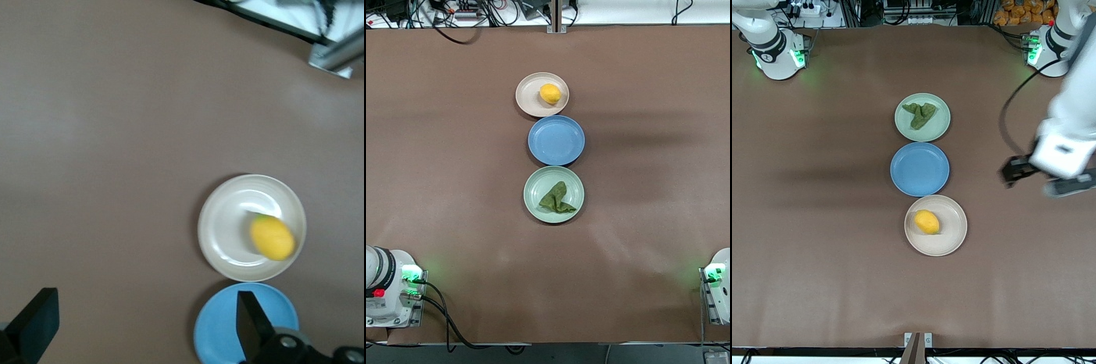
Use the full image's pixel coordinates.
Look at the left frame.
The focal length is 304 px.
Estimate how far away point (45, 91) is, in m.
0.522
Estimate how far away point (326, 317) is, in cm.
59.3
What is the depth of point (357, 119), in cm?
57.0
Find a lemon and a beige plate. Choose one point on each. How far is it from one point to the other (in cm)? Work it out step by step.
Lemon: at (272, 237), depth ≈ 51.0 cm
Beige plate: at (227, 234), depth ≈ 55.9 cm
Difference in the image plane ≈ 6.7 cm
Depth difference = 55.9 - 51.0 = 4.9 cm
Total distance = sqrt(difference in the image plane^2 + depth difference^2) = sqrt(6.7^2 + 4.9^2) = 8.3 cm
